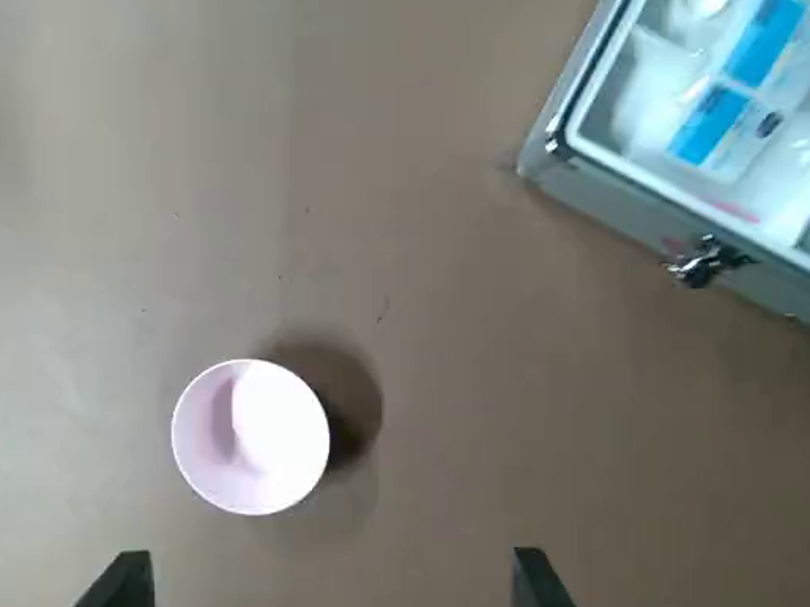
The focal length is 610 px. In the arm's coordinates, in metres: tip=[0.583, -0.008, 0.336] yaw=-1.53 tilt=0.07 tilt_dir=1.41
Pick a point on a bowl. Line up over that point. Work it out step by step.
Bowl: pixel (252, 434)
Spot straight below the gripper: (389, 368)
Offset right in the image ≈ -0.111 m
Offset up in the image ≈ -0.055 m
Image right, in the arm's axes = (cos(yaw), sin(yaw)) = (cos(-1.53), sin(-1.53)) = (0.041, -0.999)
Image up, in the arm's axes = (-sin(yaw), cos(yaw)) = (0.999, 0.041)
Move = offset right × image right + offset up × image up = -0.111 × (0.041, -0.999) + (-0.055) × (0.999, 0.041) = (-0.059, 0.109) m
New position = tip + move = (0.583, -0.008) + (-0.059, 0.109) = (0.524, 0.101) m
Distance to move = √((-0.059)² + 0.109²) = 0.124 m
Lined up already (within 0.02 m)? 0.124 ≥ 0.02, so no
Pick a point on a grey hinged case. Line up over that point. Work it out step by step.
Grey hinged case: pixel (747, 119)
Spot straight below the gripper: (389, 368)
Offset right in the image ≈ 0.209 m
Offset up in the image ≈ 0.159 m
Image right, in the arm's axes = (cos(yaw), sin(yaw)) = (cos(-1.53), sin(-1.53)) = (0.041, -0.999)
Image up, in the arm's axes = (-sin(yaw), cos(yaw)) = (0.999, 0.041)
Move = offset right × image right + offset up × image up = 0.209 × (0.041, -0.999) + 0.159 × (0.999, 0.041) = (0.167, -0.202) m
New position = tip + move = (0.583, -0.008) + (0.167, -0.202) = (0.750, -0.210) m
Distance to move = √(0.167² + (-0.202)²) = 0.262 m
Lined up already (within 0.02 m)? 0.262 ≥ 0.02, so no
